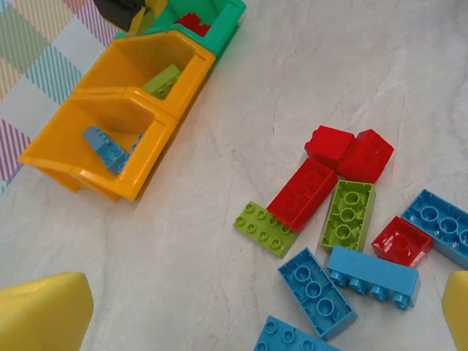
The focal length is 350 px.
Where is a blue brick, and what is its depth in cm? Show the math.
Position in the image: (329, 313)
Edge pixels: (290, 260), (342, 330)
Apparent size = √((342 − 290)² + (330 − 260)²) = 87 px
Physical size ≈ 6.6 cm
Depth = focal length × physical size / apparent size = 350 × 6.6 / 87 = 26.6 cm
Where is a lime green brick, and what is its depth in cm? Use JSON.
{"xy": [256, 223], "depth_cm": 34.5}
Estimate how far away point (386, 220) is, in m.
0.307
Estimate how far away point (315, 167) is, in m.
0.329
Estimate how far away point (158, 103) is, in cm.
45.6
